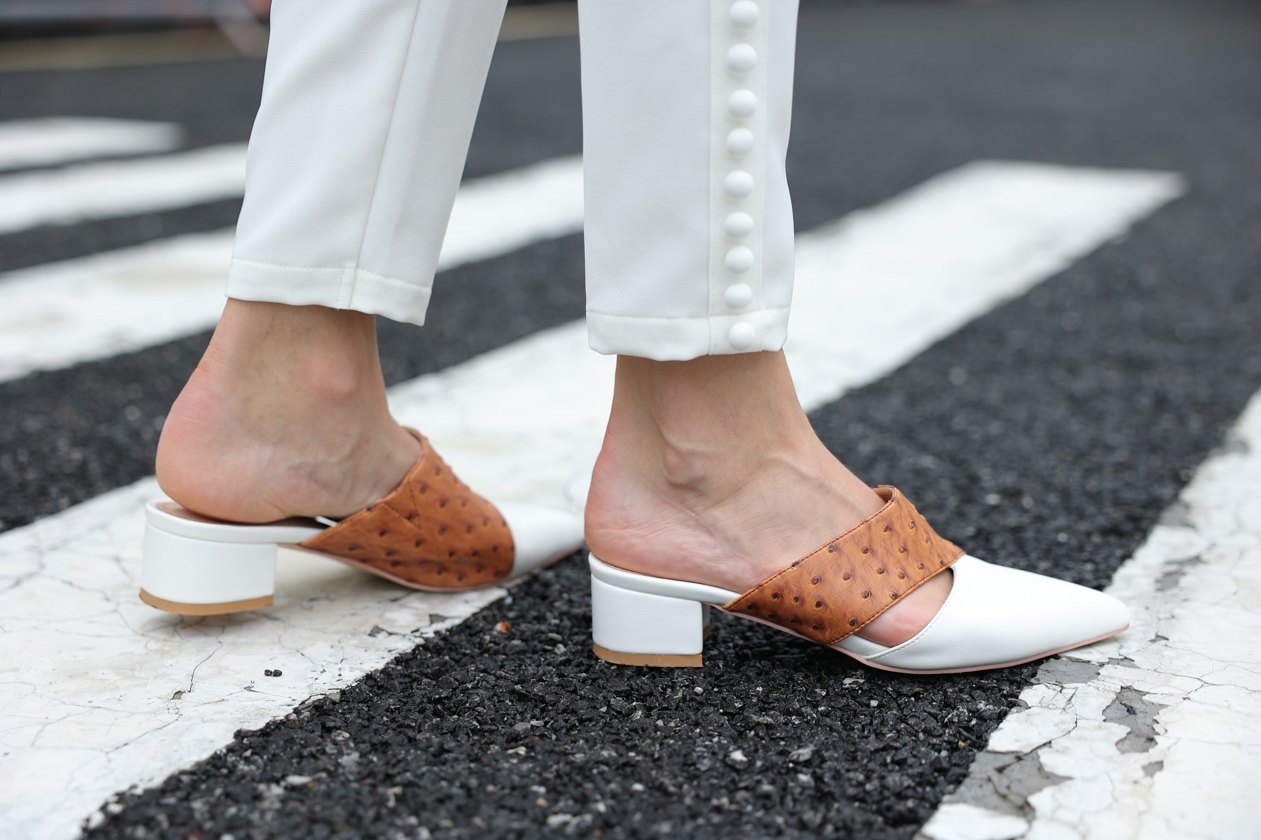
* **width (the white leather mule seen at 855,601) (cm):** 9
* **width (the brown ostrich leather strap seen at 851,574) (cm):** 4
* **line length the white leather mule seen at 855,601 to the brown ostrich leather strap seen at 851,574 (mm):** 13
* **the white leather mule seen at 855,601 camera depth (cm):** 87
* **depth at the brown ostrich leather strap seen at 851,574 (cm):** 87
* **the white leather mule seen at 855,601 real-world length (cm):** 26
